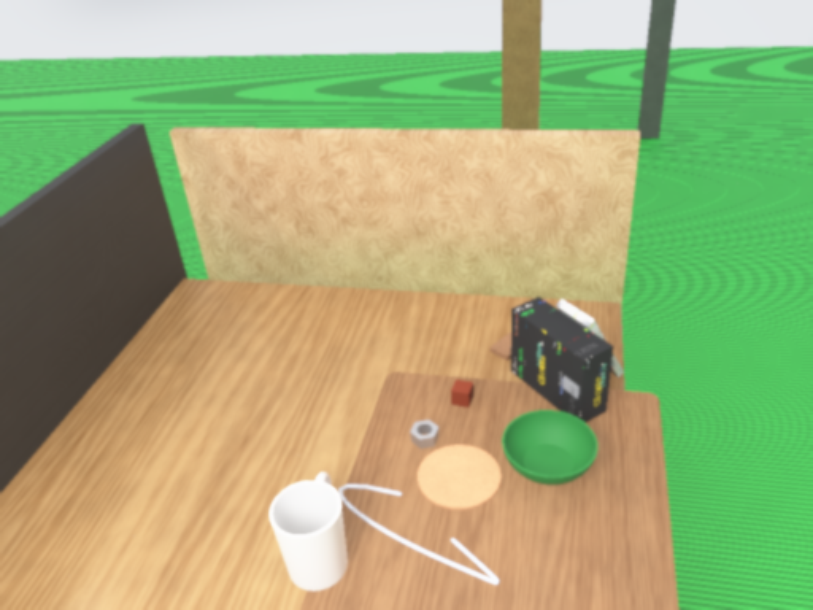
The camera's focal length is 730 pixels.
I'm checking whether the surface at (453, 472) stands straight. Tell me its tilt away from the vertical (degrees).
~90°
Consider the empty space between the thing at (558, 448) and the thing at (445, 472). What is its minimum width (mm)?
~17 millimetres
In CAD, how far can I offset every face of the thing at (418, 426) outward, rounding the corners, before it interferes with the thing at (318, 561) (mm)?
~140 millimetres
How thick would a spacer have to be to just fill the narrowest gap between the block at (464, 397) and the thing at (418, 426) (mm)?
~54 millimetres
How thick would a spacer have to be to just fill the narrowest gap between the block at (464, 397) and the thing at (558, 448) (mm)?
~85 millimetres
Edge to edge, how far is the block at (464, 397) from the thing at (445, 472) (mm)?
~74 millimetres
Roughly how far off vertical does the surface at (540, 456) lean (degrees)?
~90°
